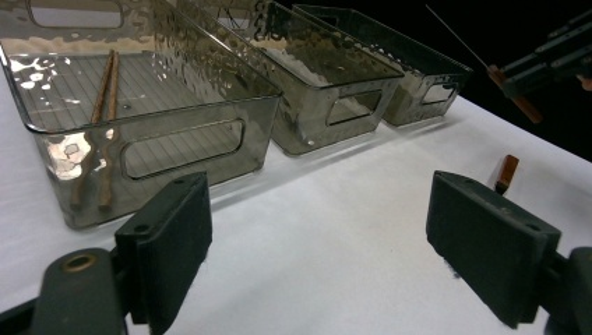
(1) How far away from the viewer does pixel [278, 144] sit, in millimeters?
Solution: It's roughly 306 mm from the lens.
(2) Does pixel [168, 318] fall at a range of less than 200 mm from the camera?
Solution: yes
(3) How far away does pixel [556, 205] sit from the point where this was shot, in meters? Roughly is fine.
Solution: That's 0.35 m.
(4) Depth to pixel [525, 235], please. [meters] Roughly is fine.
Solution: That's 0.07 m.
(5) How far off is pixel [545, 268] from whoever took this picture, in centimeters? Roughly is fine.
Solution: Somewhere near 6 cm.
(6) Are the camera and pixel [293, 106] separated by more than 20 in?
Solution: no
